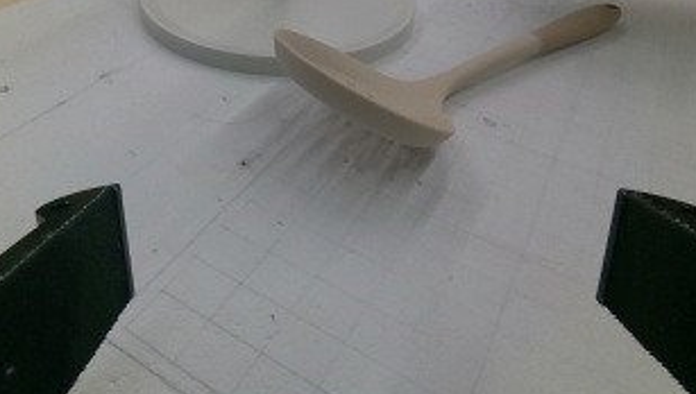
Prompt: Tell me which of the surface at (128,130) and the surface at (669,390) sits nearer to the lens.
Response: surface at (669,390)

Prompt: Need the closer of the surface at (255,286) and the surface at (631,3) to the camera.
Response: surface at (255,286)

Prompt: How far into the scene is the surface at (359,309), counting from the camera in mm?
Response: 195

